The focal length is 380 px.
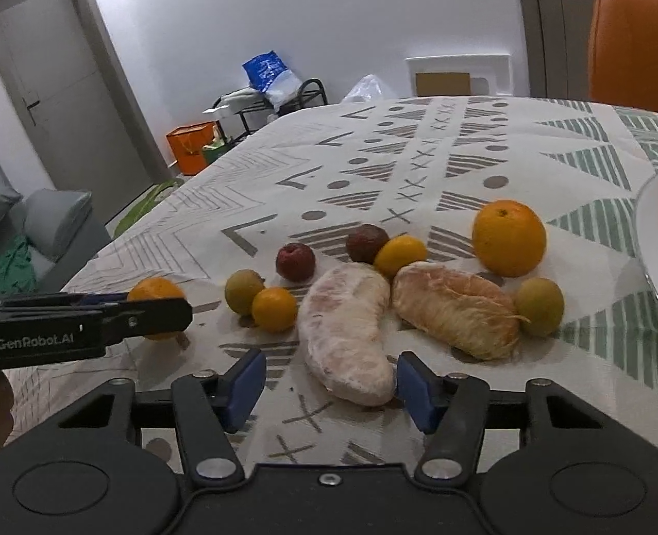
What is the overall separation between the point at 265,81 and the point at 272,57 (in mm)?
157

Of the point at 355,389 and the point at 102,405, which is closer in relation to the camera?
the point at 102,405

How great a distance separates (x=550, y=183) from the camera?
0.232 m

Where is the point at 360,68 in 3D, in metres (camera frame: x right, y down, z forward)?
(0.149, -0.930, 1.630)

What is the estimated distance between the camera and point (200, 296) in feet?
0.823

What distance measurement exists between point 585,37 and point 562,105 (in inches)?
48.27

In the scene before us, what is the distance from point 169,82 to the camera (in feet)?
7.193

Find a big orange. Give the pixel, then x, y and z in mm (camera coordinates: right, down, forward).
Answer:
[508,237], at (90, -15, 178)

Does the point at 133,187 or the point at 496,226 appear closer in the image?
the point at 496,226

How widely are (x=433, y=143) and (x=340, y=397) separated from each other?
0.250m

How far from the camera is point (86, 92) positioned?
2018 millimetres

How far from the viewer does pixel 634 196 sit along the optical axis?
202 mm

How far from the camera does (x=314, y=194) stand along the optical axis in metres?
0.308

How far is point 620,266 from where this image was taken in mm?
167

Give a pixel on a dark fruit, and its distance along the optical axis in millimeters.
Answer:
(366,244), 220 millimeters

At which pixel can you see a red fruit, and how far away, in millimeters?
[294, 262], 231 millimeters

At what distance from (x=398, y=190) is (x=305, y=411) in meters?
0.176

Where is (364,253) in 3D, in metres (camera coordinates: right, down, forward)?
(0.020, -0.008, 0.221)

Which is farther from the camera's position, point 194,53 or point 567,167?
point 194,53

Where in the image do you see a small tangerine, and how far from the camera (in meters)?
(274, 310), 0.200 meters

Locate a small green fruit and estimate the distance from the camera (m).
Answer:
(539,305), 0.153 m

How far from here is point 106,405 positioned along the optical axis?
0.076m
